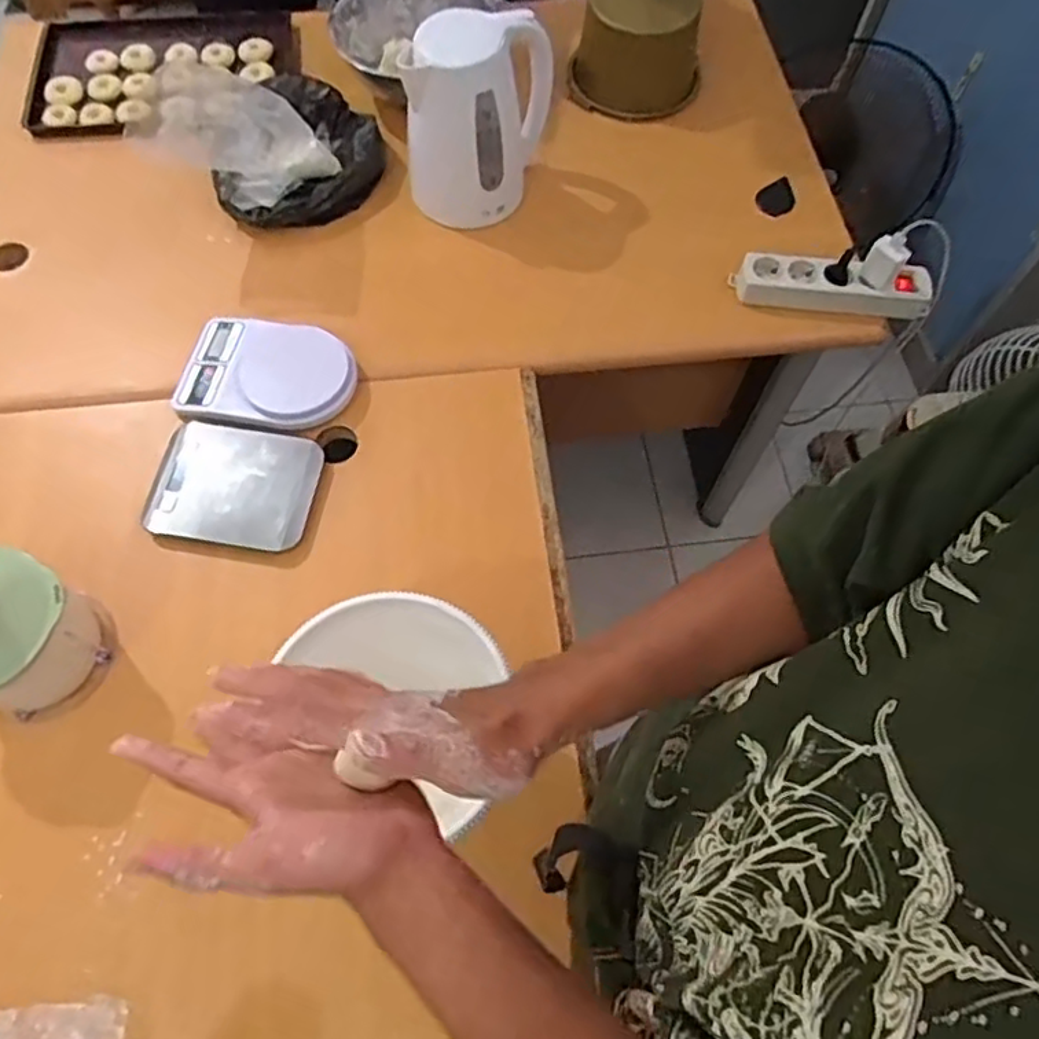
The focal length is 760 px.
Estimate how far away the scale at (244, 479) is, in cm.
83.6
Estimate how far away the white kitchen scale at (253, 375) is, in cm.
89.3
